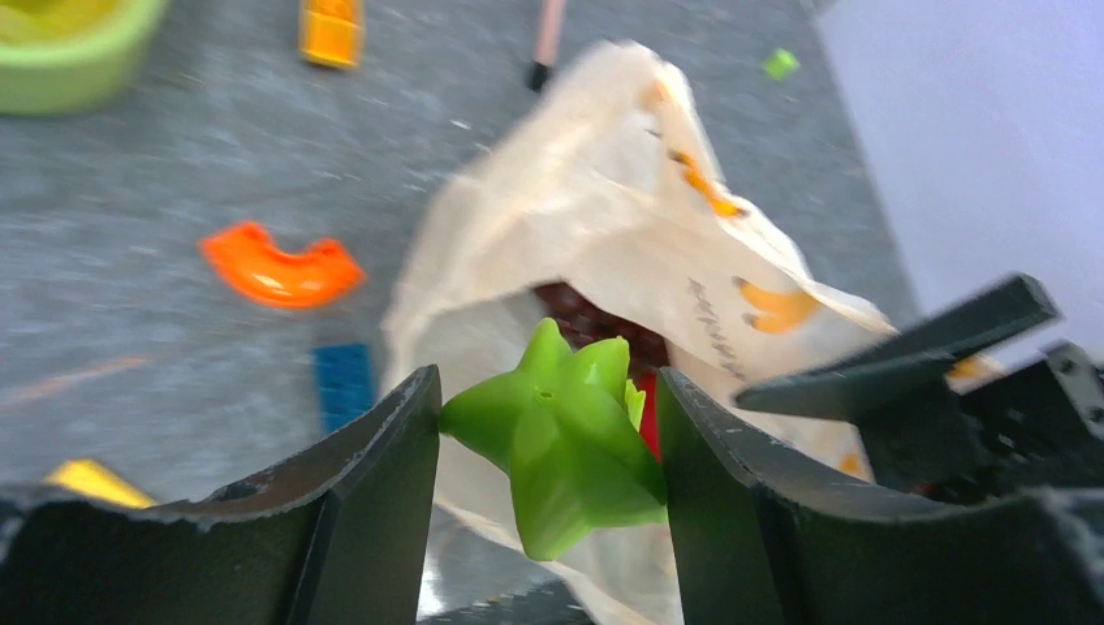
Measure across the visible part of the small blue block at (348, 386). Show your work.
Real size: about 3.3 cm
Endpoints: (316, 391), (373, 383)
Size in pixels = sqrt((373 - 316)^2 + (391 - 383)^2) = 58 px
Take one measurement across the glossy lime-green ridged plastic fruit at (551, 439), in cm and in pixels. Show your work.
Real size: about 4.7 cm
Endpoints: (523, 354), (583, 537)
Size in pixels = sqrt((583 - 523)^2 + (537 - 354)^2) = 193 px
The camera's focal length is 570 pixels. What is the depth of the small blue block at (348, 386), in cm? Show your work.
Depth = focal length * real size / size in pixels = 570 * 3.3 / 58 = 32.4 cm
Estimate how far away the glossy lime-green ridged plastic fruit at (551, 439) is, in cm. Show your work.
Depth = focal length * real size / size in pixels = 570 * 4.7 / 193 = 13.9 cm
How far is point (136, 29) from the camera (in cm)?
27.9
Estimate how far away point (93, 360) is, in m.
0.292
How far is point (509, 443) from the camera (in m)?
0.133
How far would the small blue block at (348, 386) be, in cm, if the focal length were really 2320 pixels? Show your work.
Depth = focal length * real size / size in pixels = 2320 * 3.3 / 58 = 132.0 cm
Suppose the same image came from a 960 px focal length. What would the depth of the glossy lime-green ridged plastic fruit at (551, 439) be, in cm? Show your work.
Depth = focal length * real size / size in pixels = 960 * 4.7 / 193 = 23.4 cm
